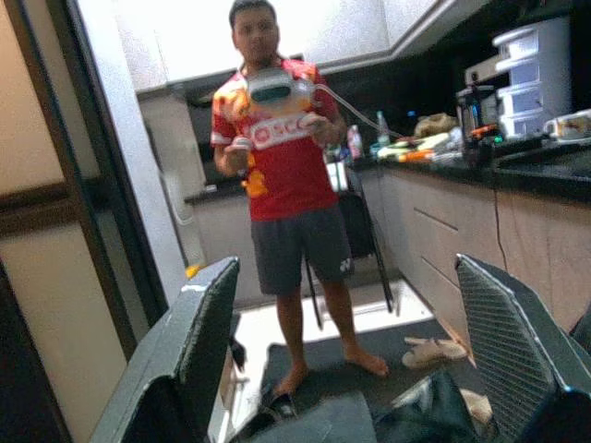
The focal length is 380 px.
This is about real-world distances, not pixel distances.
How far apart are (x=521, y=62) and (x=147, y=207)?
1271mm

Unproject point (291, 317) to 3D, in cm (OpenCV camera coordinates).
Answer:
(-3.5, 37.0, 139.3)

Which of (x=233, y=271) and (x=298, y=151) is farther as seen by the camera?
(x=298, y=151)

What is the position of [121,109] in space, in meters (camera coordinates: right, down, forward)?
(-0.469, -0.285, 0.973)

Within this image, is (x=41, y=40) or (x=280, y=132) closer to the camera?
(x=41, y=40)

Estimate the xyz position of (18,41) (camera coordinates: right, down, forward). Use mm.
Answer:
(-568, -355, 749)

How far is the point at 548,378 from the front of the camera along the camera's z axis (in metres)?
0.07

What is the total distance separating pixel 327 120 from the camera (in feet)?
3.83

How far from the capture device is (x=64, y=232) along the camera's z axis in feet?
2.72

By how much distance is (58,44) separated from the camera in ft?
2.68

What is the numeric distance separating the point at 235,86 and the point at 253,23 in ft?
0.66

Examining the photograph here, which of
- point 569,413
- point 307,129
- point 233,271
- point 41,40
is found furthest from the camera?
point 307,129

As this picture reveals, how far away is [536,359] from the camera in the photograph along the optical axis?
7.2 centimetres

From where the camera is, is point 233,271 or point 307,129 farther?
point 307,129

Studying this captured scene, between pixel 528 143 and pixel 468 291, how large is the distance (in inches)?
42.94

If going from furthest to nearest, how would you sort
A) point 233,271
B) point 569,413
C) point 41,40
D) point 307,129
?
point 307,129, point 41,40, point 233,271, point 569,413

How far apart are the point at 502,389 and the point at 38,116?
97.6 centimetres

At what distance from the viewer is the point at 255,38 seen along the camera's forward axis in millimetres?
1154

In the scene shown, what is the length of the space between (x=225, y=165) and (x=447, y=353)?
1.07 meters

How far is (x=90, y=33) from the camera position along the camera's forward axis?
2.948 feet

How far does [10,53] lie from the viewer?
77.4cm

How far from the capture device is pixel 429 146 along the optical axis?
67.31 inches

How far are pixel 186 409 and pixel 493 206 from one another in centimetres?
108.9
